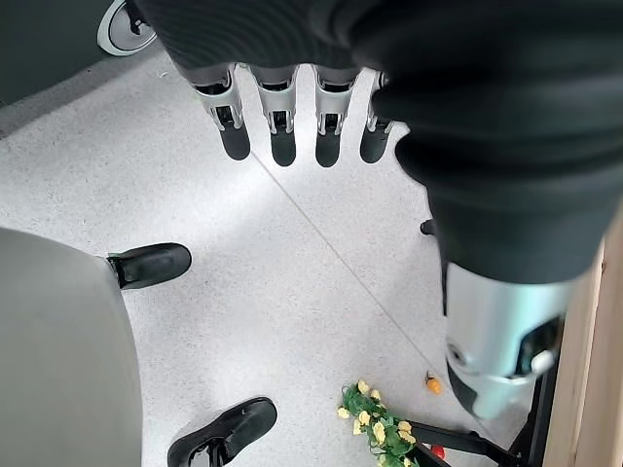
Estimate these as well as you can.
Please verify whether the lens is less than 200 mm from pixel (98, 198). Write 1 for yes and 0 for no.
0
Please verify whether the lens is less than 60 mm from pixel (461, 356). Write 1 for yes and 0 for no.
0
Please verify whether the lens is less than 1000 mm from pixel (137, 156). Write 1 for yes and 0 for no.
1
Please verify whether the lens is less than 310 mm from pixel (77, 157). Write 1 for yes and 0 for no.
0
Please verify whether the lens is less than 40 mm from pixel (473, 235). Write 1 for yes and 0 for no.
0
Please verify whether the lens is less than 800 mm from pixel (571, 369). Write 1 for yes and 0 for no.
1
